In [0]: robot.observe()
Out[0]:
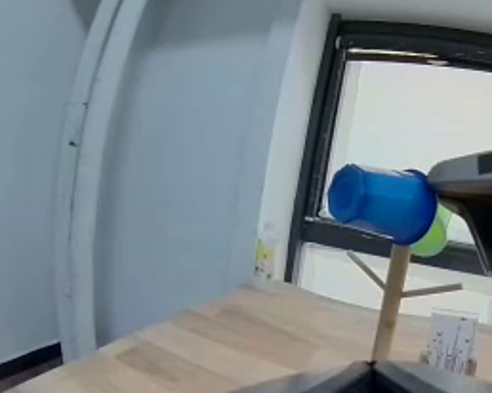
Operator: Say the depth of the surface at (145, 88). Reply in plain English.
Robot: 1287 mm or so.
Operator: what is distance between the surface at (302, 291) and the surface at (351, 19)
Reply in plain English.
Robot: My estimate is 1104 mm.
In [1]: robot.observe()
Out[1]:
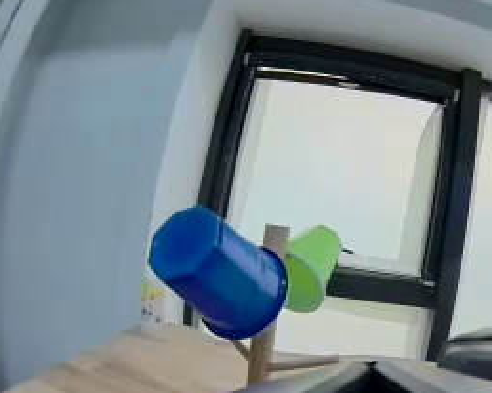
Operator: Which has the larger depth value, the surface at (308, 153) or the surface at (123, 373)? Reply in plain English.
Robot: The surface at (308, 153) is further.
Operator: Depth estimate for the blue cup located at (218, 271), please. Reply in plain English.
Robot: Roughly 165 mm.
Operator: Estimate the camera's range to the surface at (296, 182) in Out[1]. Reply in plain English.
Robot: The surface at (296, 182) in Out[1] sits about 1100 mm away.
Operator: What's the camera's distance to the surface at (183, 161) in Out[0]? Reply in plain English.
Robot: The surface at (183, 161) in Out[0] sits about 1126 mm away.
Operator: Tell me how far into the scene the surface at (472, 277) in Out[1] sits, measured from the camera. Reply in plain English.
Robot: It's roughly 817 mm from the lens.
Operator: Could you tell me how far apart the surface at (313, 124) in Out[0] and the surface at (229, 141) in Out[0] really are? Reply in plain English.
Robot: That's roughly 342 mm.
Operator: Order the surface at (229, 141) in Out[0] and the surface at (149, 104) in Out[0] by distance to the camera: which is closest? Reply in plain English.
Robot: The surface at (229, 141) in Out[0] is closer.
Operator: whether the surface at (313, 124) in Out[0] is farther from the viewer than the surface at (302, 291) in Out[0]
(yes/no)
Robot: yes
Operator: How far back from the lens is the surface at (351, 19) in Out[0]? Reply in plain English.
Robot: That's 1072 mm.
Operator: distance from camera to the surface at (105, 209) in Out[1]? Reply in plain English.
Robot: Looks like 910 mm.
